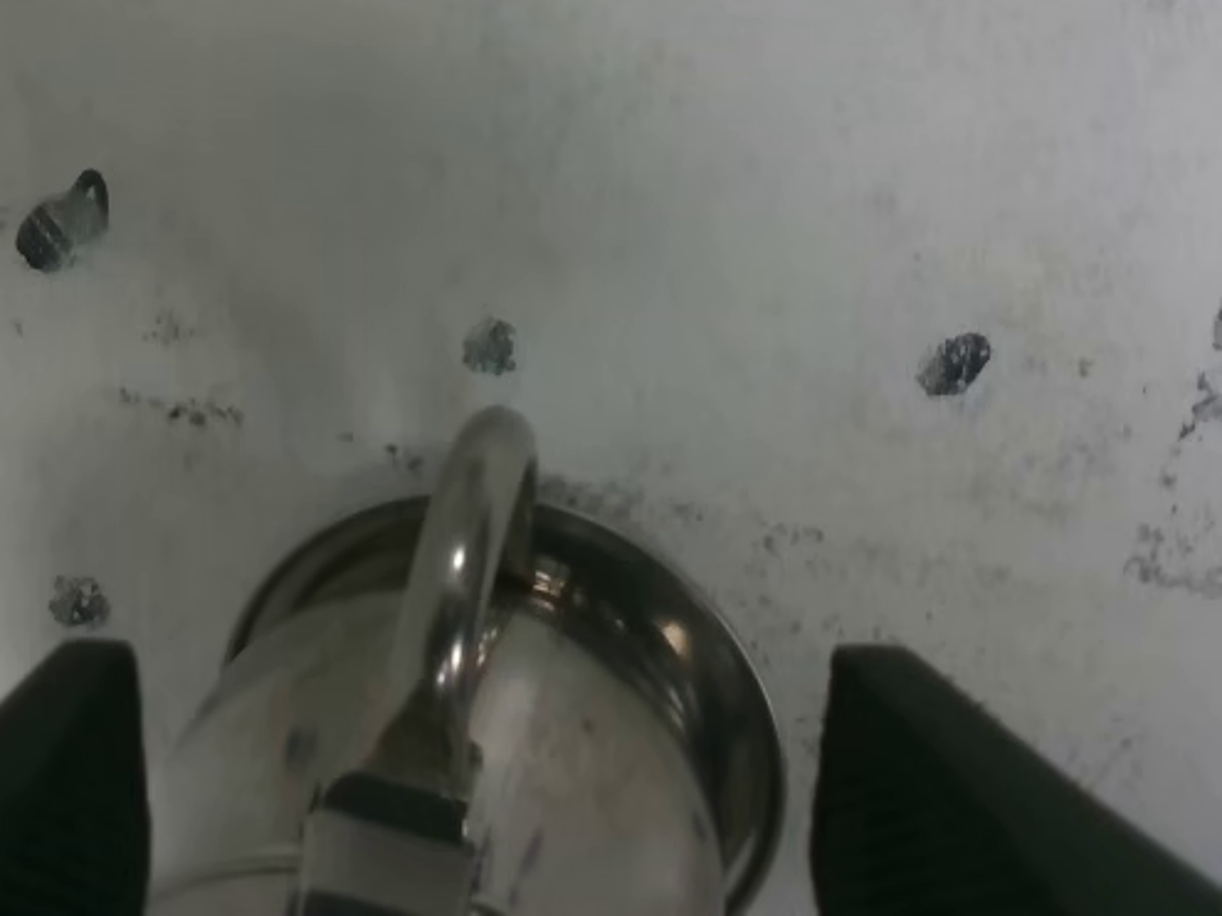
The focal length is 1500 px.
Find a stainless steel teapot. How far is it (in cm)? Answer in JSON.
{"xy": [494, 754], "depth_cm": 19.3}
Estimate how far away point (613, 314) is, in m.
0.23
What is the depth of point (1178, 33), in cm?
19.9
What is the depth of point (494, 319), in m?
0.23
